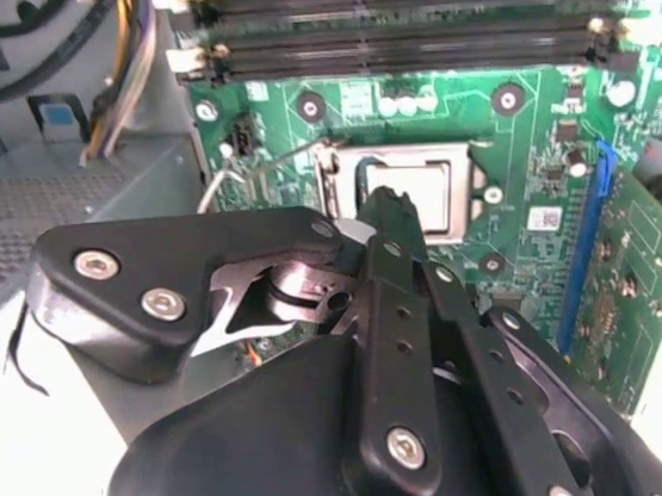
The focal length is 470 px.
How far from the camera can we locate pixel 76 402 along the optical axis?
6.8 centimetres

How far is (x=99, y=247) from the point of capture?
0.254 feet

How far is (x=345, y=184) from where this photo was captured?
0.198m

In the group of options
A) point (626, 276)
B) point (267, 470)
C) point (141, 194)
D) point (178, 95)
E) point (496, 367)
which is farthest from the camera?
point (178, 95)

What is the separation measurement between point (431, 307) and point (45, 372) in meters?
0.078

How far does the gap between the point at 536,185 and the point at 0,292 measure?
18.7 cm

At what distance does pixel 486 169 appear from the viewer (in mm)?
190

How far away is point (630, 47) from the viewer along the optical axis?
0.143 m

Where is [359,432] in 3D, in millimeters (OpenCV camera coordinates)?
(4, 25, 64)

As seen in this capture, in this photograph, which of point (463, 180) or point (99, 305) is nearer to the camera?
point (99, 305)

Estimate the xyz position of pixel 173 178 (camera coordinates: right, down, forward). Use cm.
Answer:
(-6.7, -3.0, 20.3)

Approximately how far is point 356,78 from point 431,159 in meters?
0.043

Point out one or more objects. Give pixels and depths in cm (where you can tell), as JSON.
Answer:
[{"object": "thin wire lever", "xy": [292, 154]}, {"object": "green card", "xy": [625, 312], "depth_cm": 15.7}]

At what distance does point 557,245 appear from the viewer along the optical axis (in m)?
0.204

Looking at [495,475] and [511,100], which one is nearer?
[495,475]

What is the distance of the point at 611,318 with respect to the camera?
0.555 feet

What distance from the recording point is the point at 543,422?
80 millimetres

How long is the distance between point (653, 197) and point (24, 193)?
21.9 cm
